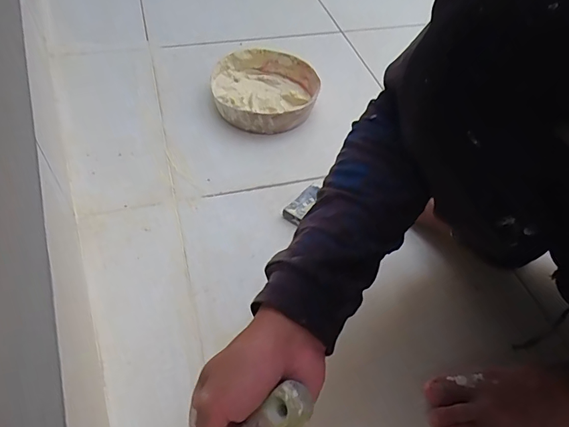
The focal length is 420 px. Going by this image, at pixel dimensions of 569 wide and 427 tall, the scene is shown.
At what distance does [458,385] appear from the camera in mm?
422

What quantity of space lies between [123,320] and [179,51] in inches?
23.07

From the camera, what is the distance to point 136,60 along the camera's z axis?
0.824 m

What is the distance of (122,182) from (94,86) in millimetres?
330

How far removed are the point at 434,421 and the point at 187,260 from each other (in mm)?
325

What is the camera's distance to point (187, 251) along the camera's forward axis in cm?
53.4

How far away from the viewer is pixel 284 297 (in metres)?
0.299

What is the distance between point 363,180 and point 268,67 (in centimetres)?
50.2

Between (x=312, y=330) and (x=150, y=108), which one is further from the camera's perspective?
(x=150, y=108)

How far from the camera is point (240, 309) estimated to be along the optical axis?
1.593 feet

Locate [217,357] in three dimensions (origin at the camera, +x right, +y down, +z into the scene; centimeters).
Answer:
(-4.8, 10.4, 30.5)

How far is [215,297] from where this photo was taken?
19.50 inches

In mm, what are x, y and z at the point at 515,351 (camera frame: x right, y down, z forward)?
(232, 139, 425)

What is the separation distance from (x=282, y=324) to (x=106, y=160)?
44.8 cm

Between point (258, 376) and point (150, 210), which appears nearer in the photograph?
point (258, 376)

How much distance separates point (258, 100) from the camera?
709 mm

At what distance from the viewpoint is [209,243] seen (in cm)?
54.6

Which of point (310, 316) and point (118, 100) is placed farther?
point (118, 100)

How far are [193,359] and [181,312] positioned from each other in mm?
56

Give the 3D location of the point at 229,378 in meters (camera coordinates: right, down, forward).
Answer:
(-0.037, 0.111, 0.283)

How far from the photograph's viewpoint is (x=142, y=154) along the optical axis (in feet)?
2.109

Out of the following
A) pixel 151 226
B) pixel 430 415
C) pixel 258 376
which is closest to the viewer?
pixel 258 376

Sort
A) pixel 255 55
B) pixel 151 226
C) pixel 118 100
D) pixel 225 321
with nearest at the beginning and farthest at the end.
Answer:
pixel 225 321 < pixel 151 226 < pixel 255 55 < pixel 118 100
